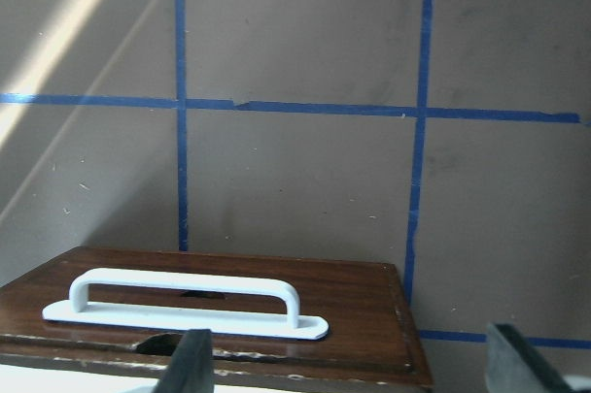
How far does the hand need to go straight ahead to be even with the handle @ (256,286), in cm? around 16.4 centimeters
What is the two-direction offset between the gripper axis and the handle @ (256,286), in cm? 5.5 centimeters left, then 4.3 centimeters down
